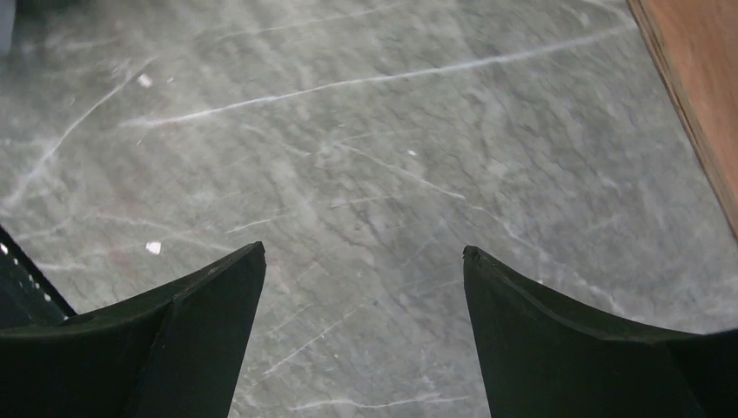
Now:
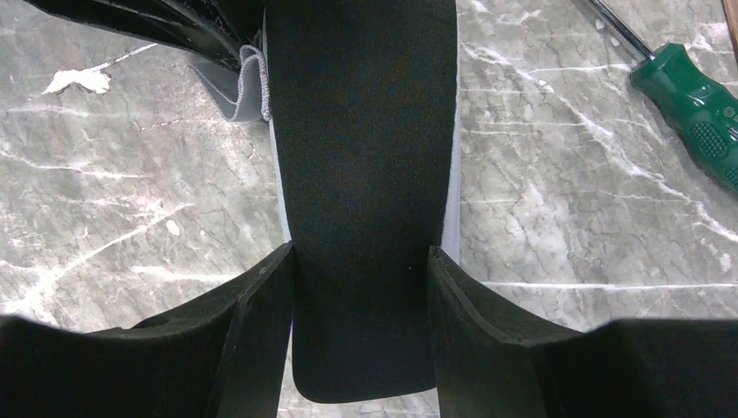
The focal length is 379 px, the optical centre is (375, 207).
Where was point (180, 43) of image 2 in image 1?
moved
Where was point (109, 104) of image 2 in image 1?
out of view
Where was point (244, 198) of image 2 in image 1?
[198, 43]
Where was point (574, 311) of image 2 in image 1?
[480, 84]
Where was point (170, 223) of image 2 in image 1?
[142, 77]
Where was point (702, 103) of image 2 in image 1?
out of view
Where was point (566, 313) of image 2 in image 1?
[474, 88]
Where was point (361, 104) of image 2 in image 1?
out of view
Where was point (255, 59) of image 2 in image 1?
out of view
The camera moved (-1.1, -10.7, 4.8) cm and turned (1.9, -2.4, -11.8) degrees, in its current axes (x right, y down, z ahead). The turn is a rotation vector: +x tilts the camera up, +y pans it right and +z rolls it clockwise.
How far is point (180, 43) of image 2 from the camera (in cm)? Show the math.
Same point in image 1: it moved, so can't triangulate
Estimated depth ≈ 14.5 cm
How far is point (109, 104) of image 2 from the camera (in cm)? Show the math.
Same point in image 1: out of view, so can't triangulate
Estimated depth ≈ 18.4 cm
